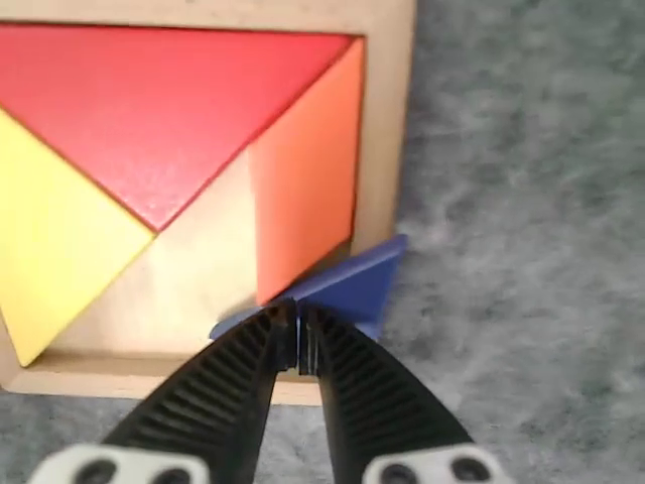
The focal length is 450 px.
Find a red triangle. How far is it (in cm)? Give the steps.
Pixel: (148, 108)
Endpoints: (169, 221), (175, 30)
Span in the image = sqrt((175 - 169)**2 + (221 - 30)**2) = 191 px
True span ~ 4.5 cm
Depth = focal length * true span / span in the image = 450 * 4.5 / 191 = 10.6 cm
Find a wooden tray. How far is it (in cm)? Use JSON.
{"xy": [97, 358], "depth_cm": 14.8}
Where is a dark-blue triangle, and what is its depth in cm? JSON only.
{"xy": [368, 271], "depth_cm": 11.5}
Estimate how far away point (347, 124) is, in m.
0.105
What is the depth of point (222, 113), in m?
0.104
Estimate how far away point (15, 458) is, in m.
0.179
